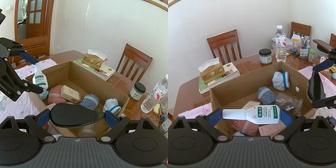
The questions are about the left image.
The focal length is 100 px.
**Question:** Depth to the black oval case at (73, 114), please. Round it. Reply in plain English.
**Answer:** The black oval case at (73, 114) sits 5 inches from the camera.

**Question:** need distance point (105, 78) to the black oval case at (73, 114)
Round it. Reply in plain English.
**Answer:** The black oval case at (73, 114) lies at a distance from point (105, 78) of about 16 inches.

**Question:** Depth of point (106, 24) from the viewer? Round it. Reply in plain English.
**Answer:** Point (106, 24) lies at roughly 45 inches from the camera.

